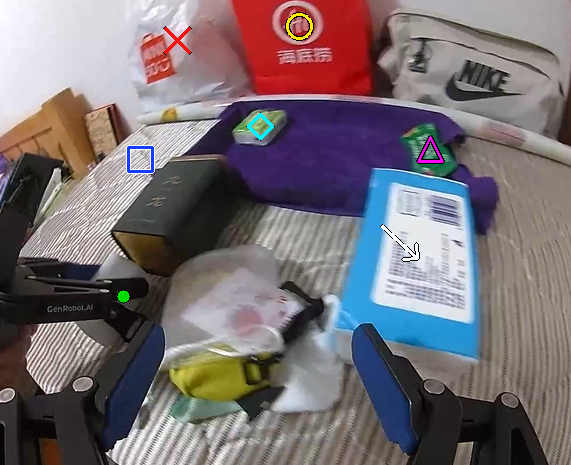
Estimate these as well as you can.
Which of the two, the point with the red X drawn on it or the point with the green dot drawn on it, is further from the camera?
the point with the red X drawn on it
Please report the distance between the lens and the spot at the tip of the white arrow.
174 millimeters
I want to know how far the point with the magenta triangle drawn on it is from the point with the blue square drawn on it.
466 millimeters
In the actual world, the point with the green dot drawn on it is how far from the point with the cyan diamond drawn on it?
292 millimeters
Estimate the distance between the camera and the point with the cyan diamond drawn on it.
393 millimeters
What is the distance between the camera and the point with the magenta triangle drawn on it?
315 millimeters
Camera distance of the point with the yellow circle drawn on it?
411 millimeters
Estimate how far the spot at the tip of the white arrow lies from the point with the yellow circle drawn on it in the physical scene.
443 millimeters
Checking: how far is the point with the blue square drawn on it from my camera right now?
470 millimeters
